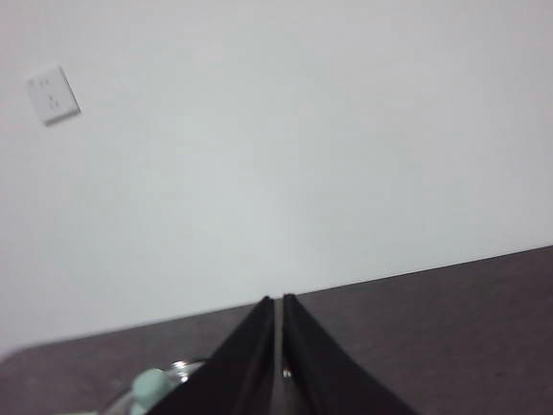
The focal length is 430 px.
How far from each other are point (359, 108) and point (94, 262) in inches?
24.79

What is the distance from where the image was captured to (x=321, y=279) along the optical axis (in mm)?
845

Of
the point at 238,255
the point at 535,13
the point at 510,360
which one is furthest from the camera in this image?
the point at 238,255

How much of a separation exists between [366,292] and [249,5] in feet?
1.77

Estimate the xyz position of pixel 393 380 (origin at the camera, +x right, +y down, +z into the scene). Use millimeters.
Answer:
(148, 220, 550)

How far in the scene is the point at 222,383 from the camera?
77 mm

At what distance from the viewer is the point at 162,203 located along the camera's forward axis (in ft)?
2.81

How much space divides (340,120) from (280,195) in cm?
17.6

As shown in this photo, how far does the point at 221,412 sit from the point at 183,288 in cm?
86.6

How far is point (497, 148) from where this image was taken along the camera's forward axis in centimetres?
71.1

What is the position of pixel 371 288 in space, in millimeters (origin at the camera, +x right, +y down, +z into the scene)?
(174, 148, 793)

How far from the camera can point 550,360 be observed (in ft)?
1.65

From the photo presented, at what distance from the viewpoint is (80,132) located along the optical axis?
84.4 cm

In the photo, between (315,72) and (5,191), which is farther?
(5,191)

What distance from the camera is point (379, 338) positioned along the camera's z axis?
64.0cm

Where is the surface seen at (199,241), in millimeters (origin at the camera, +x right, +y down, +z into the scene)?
(-154, 68, 868)

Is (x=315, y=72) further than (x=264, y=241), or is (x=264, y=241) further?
(x=264, y=241)

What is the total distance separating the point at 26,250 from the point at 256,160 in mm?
557

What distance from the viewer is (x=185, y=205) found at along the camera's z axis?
851 mm

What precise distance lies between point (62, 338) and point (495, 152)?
3.205 feet

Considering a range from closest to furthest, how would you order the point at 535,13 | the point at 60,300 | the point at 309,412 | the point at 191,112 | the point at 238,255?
1. the point at 309,412
2. the point at 535,13
3. the point at 191,112
4. the point at 238,255
5. the point at 60,300

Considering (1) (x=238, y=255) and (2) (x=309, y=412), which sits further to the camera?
(1) (x=238, y=255)

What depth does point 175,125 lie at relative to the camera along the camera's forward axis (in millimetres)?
807
